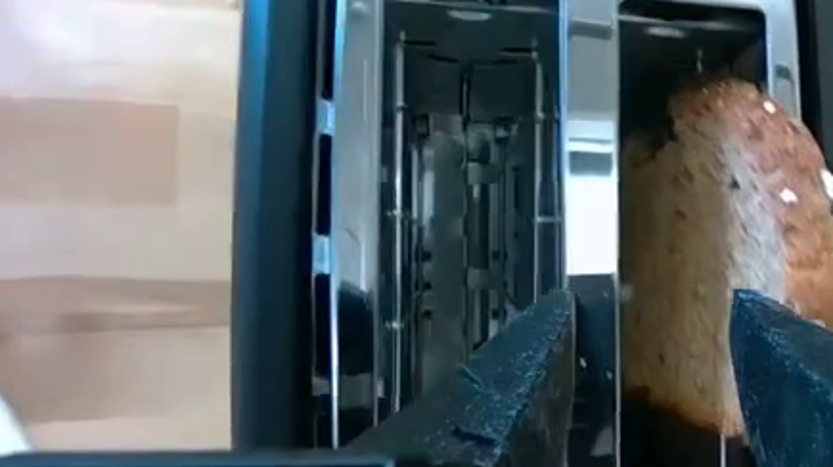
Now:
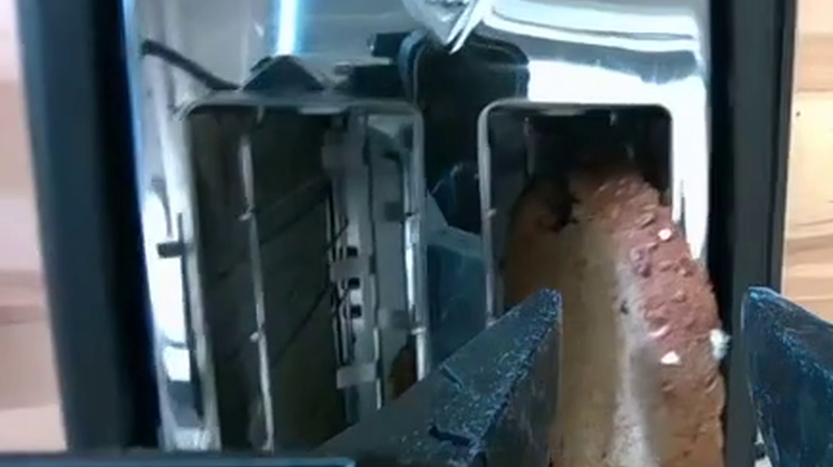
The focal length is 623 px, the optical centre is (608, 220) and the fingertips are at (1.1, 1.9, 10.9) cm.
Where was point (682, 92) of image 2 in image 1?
out of view
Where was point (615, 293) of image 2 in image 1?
[723, 176]
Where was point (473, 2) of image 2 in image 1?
out of view
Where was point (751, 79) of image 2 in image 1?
[825, 8]
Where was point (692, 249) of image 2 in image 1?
[794, 121]
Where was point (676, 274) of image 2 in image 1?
[784, 132]
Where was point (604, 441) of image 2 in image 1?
[713, 325]
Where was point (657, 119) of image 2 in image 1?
[748, 43]
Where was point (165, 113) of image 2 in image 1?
out of view
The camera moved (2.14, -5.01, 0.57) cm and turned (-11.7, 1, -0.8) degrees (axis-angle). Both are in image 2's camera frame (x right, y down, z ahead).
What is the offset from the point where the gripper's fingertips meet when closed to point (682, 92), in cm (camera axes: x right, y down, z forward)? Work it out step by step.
In image 1: out of view, so can't triangulate
Depth by eye ≈ 11.5 cm
Right of the camera = (x − centre x) × depth / focal length = (682 − 608) × 11.5 / 623 = 1.4 cm
Down from the camera = (y − centre y) × depth / focal length = (92 − 220) × 11.5 / 623 = -2.4 cm
Offset = (right, down, depth) − fingertips = (1.4, -2.4, 11.5) − (1.1, 1.9, 10.9) = (0.3, -4.3, 0.6) cm
Between the fingers? no
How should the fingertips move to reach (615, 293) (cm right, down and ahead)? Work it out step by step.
In image 1: (723, 176)
Lens distortion: small
With the camera's turn undone = (723, 176) rotated by (11.7, -1, 0.8) degrees = (717, 46)
Parallax in y = 46 − 293 = -247 px
Pixels from centre = 46 − 220 = -174 px
Depth = (focal length × move down − pixels from centre × move ahead) / parallax = (623 × (-5.01) − (-174) × 0.57) / (-247) = (-3121.23 − (-99.18)) / (-247) = -3022.05 / (-247) = 12.2 cm
Right of the camera = (x − centre x) × depth / focal length = (615 − 608) × 12.2 / 623 = 0.1 cm
Down from the camera = (y − centre y) × depth / focal length = (293 − 220) × 12.2 / 623 = 1.4 cm
Offset = (right, down, depth) − fingertips = (0.1, 1.4, 12.2) − (1.1, 1.9, 10.9) = (-1.0, -0.5, 1.3) cm
Between the fingers? maybe
